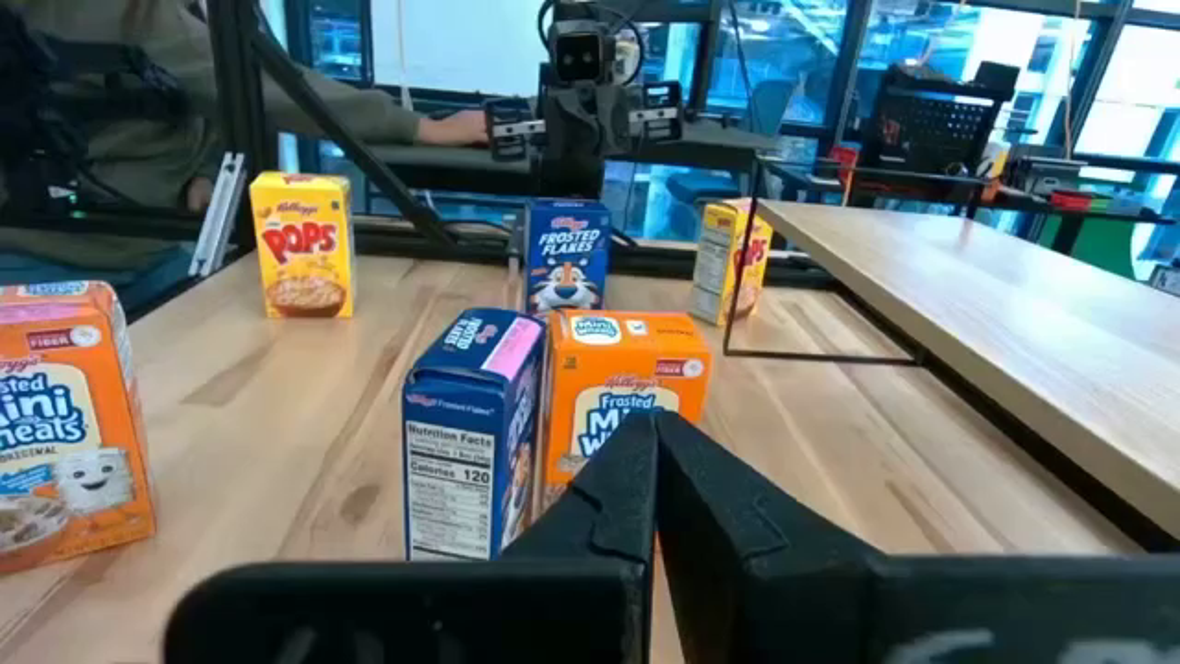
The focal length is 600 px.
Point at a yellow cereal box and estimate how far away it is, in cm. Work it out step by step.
Location: (301, 201)
Edges: (300, 176), (306, 316)
Apparent span = √((306 − 300)² + (316 − 176)²) = 140 px
Actual span ≈ 12.4 cm
Depth = focal length × actual span / apparent span = 600 × 12.4 / 140 = 53.1 cm
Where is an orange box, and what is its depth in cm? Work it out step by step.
Location: (76, 498)
Edges: (77, 283), (77, 554)
Apparent span = 554 − 283 = 271 px
Actual span ≈ 12.8 cm
Depth = focal length × actual span / apparent span = 600 × 12.8 / 271 = 28.3 cm
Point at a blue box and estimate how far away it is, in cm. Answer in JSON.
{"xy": [472, 380], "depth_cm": 22.8}
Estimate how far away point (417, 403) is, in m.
0.231
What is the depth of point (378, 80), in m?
3.140
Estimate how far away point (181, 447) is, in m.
0.362
